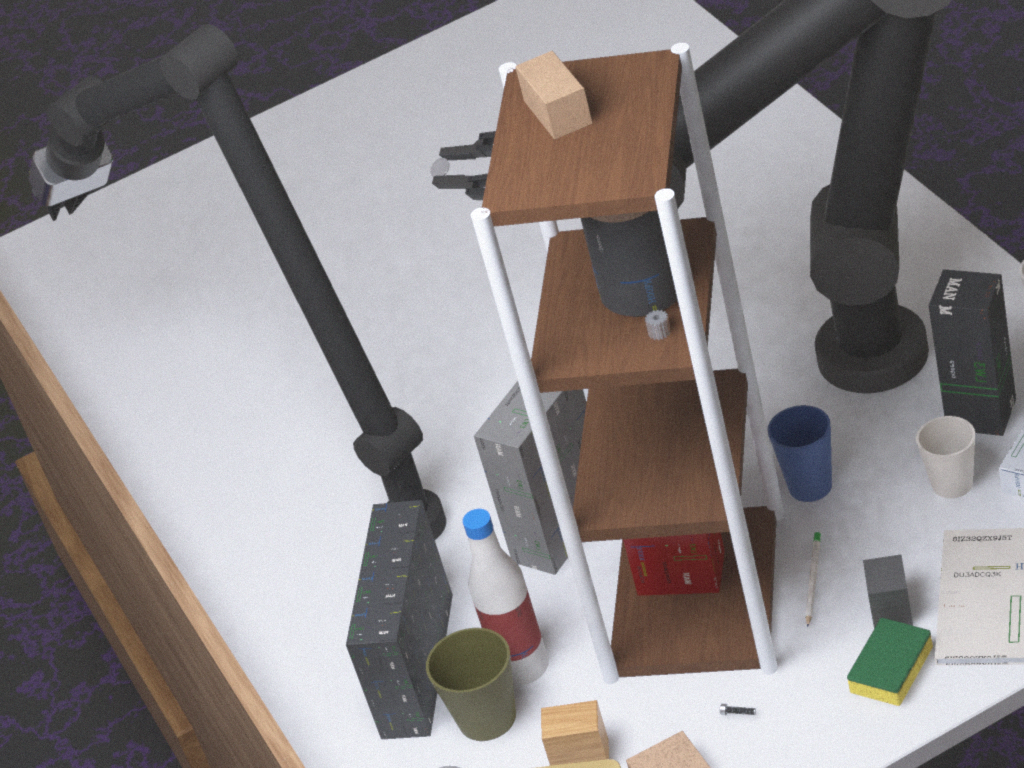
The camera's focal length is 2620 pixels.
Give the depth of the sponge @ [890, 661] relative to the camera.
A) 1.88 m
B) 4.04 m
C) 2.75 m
C
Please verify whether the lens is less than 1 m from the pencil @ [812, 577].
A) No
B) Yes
A
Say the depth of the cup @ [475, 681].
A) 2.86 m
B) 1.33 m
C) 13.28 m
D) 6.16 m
A
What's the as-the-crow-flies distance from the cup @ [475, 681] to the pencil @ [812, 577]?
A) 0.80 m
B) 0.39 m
B
